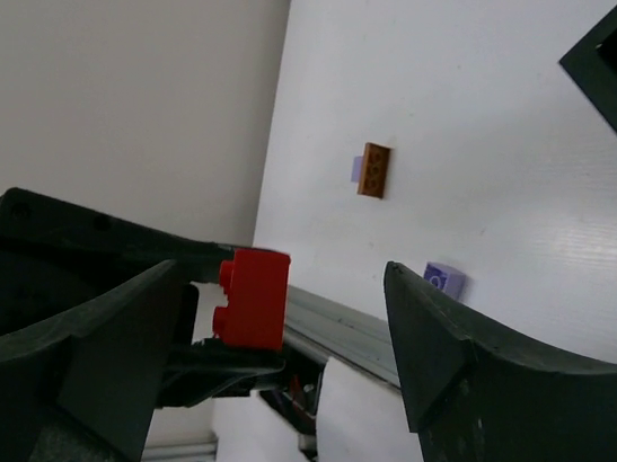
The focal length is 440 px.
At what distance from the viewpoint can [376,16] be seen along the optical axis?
23.43 inches

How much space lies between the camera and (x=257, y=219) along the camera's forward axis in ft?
2.897

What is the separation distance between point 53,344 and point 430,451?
79 millimetres

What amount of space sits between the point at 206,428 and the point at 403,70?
0.808 meters

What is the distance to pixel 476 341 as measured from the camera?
0.268 ft

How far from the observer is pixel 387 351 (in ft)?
1.646

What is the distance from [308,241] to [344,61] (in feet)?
0.913

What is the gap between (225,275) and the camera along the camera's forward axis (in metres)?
0.161

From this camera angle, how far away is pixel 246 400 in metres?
0.827

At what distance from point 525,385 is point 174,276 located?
0.108 metres

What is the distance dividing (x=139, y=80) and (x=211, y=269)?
0.784 meters

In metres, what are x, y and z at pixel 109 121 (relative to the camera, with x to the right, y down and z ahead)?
(-0.377, -0.209, 0.820)

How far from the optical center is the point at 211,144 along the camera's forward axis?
905 mm

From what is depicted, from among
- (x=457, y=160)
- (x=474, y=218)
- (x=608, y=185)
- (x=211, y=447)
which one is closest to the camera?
(x=608, y=185)

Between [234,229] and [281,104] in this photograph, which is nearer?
[281,104]

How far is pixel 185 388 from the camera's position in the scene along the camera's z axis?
0.201 meters

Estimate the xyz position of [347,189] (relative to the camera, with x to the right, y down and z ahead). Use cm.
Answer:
(5.3, -5.7, 60.6)

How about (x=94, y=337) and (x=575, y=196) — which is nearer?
(x=94, y=337)

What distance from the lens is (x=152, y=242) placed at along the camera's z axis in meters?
0.185

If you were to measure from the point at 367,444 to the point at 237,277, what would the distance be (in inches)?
16.53

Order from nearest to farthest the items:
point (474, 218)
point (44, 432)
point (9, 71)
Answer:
point (44, 432) → point (474, 218) → point (9, 71)

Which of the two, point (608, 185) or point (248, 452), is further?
point (248, 452)

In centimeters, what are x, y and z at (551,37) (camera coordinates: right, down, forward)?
(20.1, -16.0, 36.1)
